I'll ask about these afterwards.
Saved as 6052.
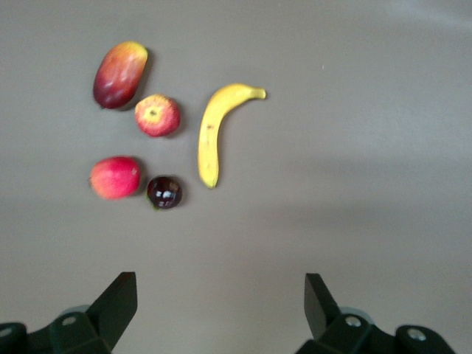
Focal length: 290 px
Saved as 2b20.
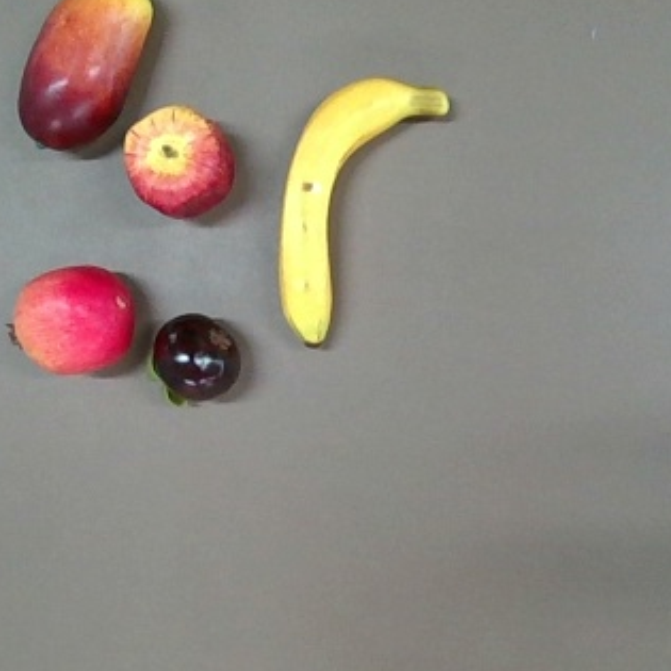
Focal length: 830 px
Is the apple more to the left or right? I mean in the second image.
Left
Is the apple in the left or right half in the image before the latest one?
Left
